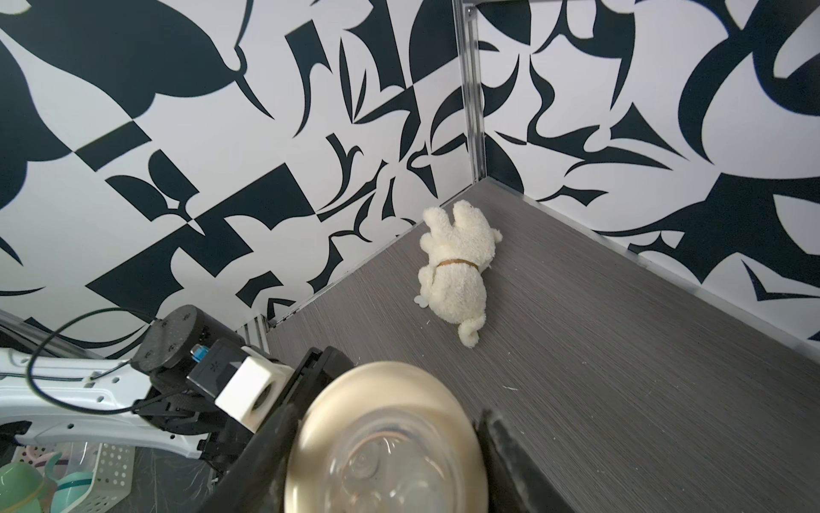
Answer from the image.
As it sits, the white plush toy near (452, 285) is 0.122 m tall.
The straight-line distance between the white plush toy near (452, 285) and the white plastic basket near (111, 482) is 0.725 m.
